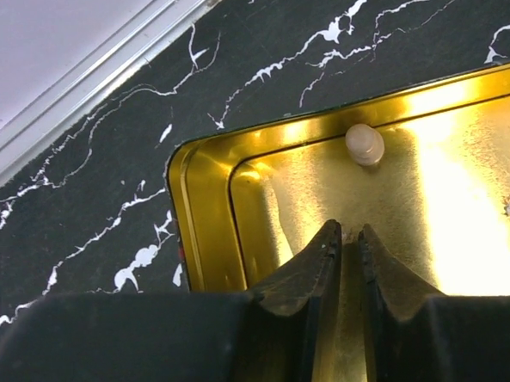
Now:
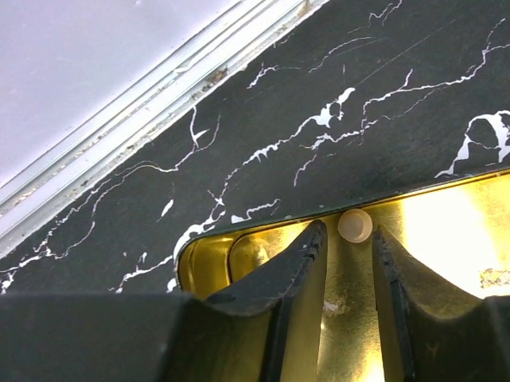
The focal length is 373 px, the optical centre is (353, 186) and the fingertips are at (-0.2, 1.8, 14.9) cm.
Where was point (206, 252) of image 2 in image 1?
[202, 169]
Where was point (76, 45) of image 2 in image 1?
out of view
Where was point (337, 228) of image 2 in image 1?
[345, 145]
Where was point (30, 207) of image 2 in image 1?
[29, 142]
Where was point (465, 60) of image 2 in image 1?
out of view
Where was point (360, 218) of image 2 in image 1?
[369, 134]
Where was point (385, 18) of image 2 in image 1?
out of view
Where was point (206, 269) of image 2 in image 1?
[204, 190]
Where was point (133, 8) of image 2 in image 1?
out of view
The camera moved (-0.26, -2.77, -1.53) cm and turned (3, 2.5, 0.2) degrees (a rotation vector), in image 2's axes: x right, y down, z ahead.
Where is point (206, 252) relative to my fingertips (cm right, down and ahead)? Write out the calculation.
In image 1: (202, 169)
Lens distortion: small
Without the rotation = (202, 169) rotated by (-3, -2.5, -0.2) degrees = (183, 189)
Shift in y = 189 - 252 = -63 px
Pixels from centre = 189 - 186 = 3 px
Depth = (focal length * move down - pixels from centre * move ahead) / shift = (373 * (-2.77) - 3 * (-1.53)) / (-63) = (-1033.21 - (-4.59)) / (-63) = -1028.62 / (-63) = 16.3 cm
Right of the camera = (x - centre x) * depth / focal length = (206 - 353) * 16.3 / 373 = -6.4 cm
Down from the camera = (y - centre y) * depth / focal length = (252 - 186) * 16.3 / 373 = 2.9 cm
Offset = (right, down, depth) - fingertips = (-6.4, 2.9, 16.3) - (-0.2, 1.8, 14.9) = (-6.2, 1.1, 1.4) cm
Between the fingers? no
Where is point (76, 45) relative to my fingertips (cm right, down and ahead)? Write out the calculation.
In image 1: out of view, so can't triangulate
Depth by eye ~ 20.2 cm
Right of the camera ~ -15.3 cm
Down from the camera ~ -7.8 cm
Offset = (right, down, depth) - fingertips = (-15.3, -7.8, 20.2) - (-0.2, 1.8, 14.9) = (-15.1, -9.6, 5.3) cm
Between the fingers? no
